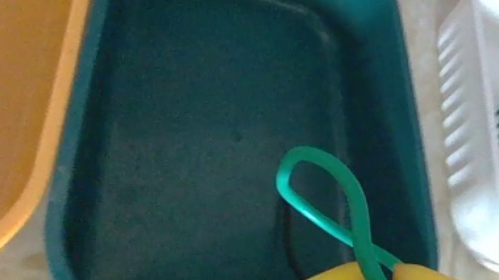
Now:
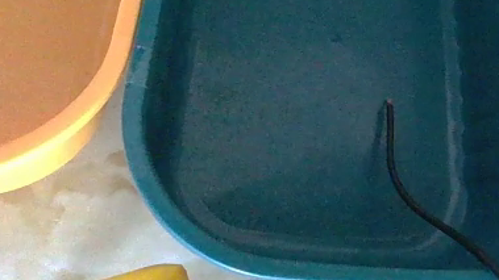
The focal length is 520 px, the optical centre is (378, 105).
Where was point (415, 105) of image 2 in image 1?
[309, 192]
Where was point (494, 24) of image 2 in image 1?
[374, 119]
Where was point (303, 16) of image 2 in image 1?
[207, 118]
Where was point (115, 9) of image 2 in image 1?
[31, 122]
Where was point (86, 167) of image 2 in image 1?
[0, 271]
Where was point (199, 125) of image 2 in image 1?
[111, 224]
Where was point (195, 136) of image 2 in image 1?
[107, 234]
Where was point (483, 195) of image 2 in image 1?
hidden
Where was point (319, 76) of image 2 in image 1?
[222, 172]
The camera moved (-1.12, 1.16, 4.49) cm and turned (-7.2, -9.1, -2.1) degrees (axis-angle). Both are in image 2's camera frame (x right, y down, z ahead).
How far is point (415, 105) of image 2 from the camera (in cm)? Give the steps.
Same point in image 1: (309, 192)
Lens distortion: small
Corrected for the turn = (309, 192) rotated by (7.2, 9.1, 2.1) degrees = (391, 124)
Shift in x = 391 - 415 = -24 px
Pixels from centre = 391 - 378 = 13 px
Depth = (focal length · move right - pixels from centre · move ahead) / shift = (520 · (-1.12) - 13 · 4.49) / (-24) = (-582.4 - 58.37) / (-24) = -640.77 / (-24) = 26.7 cm
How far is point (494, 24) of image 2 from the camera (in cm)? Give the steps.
Same point in image 1: (374, 119)
Lens distortion: small
Corrected for the turn = (374, 119) rotated by (7.2, 9.1, 2.1) degrees = (458, 55)
Shift in x = 458 - 494 = -36 px
Pixels from centre = 458 - 378 = 80 px
Depth = (focal length · move right - pixels from centre · move ahead) / shift = (520 · (-1.12) - 80 · 4.49) / (-36) = (-582.4 - 359.2) / (-36) = -941.6 / (-36) = 26.2 cm
